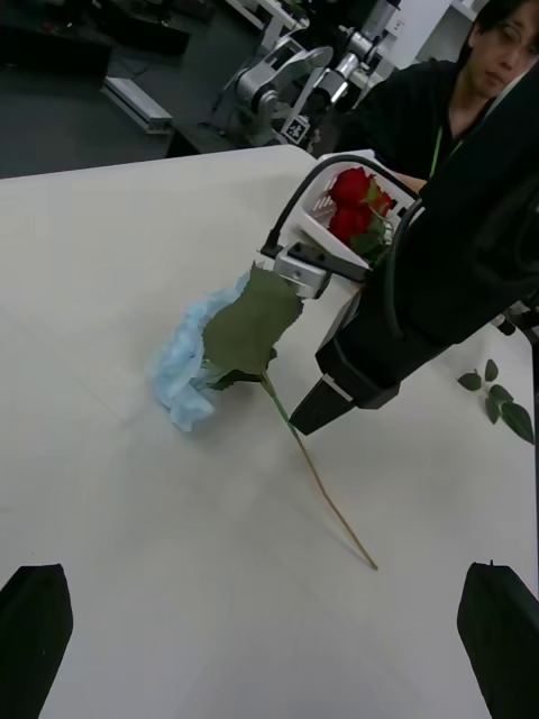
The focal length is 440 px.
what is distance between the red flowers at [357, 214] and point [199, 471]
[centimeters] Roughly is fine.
55 cm
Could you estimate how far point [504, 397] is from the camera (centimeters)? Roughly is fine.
72 cm
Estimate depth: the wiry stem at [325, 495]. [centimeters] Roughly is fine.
41 cm
